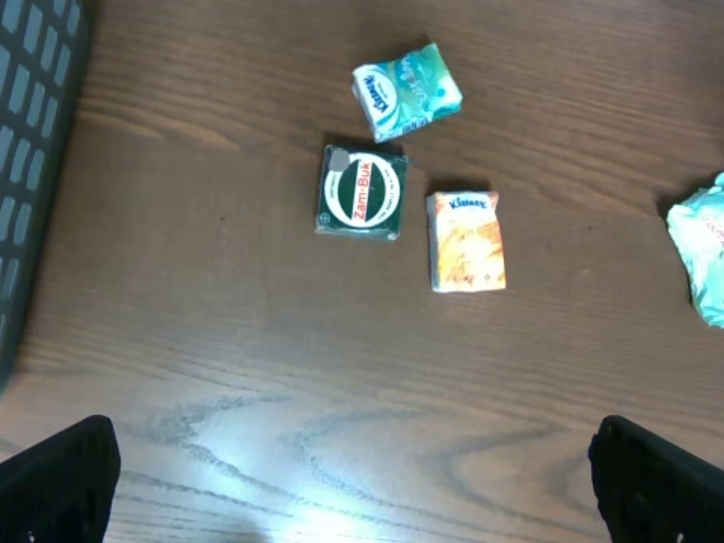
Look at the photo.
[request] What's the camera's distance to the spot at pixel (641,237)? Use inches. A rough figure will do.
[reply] About 16 in
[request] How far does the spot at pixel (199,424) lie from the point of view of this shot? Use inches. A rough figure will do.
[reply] About 14 in
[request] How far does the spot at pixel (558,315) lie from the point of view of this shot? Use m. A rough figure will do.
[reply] About 0.40 m
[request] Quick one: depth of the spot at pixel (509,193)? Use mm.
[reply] About 399 mm
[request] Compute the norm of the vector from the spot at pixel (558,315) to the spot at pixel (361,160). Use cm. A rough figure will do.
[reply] About 20 cm
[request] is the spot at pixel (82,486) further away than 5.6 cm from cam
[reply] Yes
